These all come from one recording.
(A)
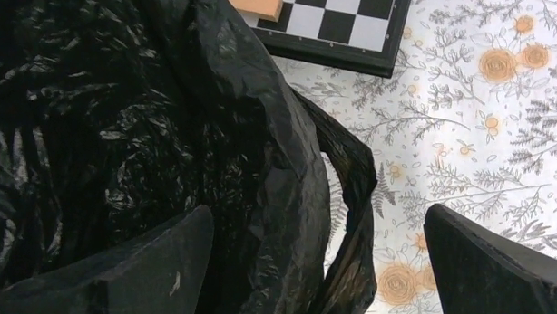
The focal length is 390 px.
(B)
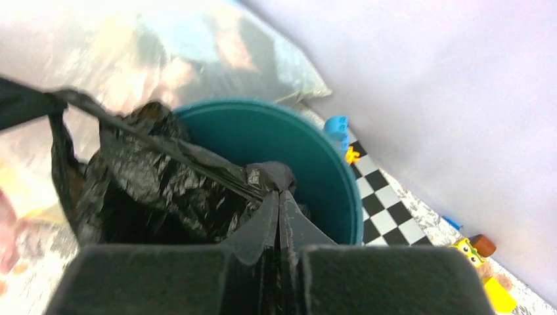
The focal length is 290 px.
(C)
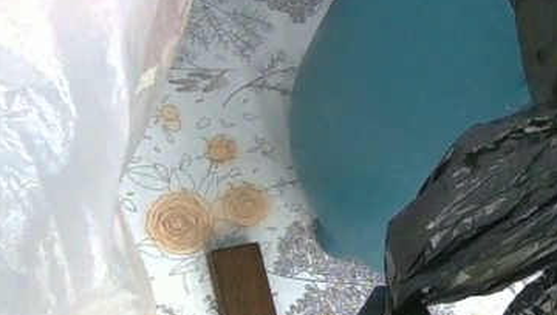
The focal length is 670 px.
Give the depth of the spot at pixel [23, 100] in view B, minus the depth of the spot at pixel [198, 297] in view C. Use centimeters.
-14.5
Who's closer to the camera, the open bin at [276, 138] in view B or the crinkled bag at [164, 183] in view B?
crinkled bag
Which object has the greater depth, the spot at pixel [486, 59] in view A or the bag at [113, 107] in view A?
spot at pixel [486, 59] in view A
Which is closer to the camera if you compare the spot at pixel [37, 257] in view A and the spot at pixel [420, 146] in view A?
spot at pixel [37, 257] in view A
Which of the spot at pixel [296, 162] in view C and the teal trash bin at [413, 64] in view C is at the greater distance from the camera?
spot at pixel [296, 162] in view C
